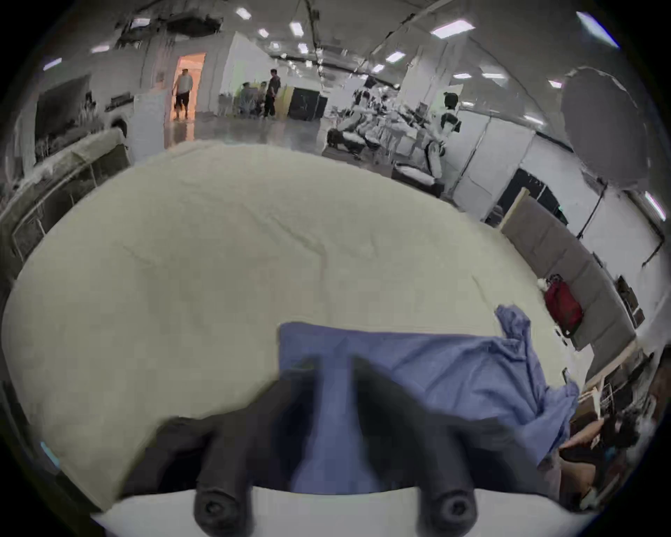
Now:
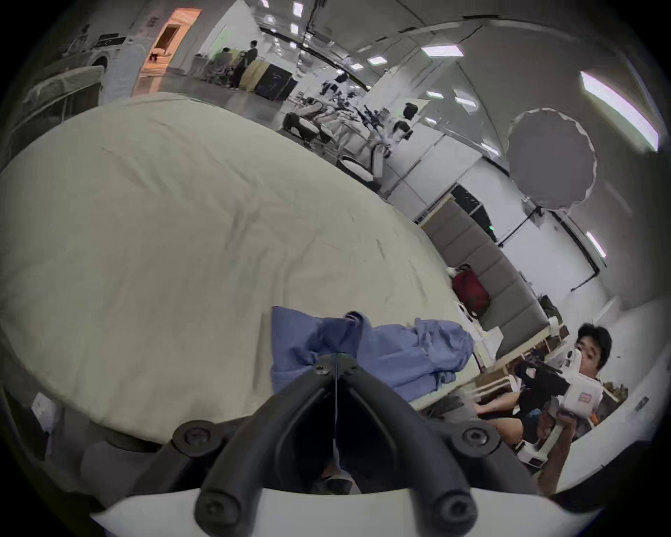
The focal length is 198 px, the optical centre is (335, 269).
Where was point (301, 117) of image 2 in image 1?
[343, 132]
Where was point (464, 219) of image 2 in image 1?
[544, 217]
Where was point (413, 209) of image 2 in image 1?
[480, 204]
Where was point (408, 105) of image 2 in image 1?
[446, 95]
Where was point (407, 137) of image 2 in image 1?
[457, 129]
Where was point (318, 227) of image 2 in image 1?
[419, 298]
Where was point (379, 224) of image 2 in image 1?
[471, 253]
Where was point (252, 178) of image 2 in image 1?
[317, 241]
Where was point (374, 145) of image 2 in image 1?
[426, 144]
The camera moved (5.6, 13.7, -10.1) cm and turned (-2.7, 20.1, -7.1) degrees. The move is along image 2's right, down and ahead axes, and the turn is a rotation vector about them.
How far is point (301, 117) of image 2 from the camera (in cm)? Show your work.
Same point in image 1: (343, 132)
Lens distortion: too large to triangulate
Depth by eye ≈ 284.6 cm
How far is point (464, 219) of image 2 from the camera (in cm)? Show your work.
Same point in image 1: (544, 217)
Lens distortion: too large to triangulate
Depth by eye ≈ 116.0 cm
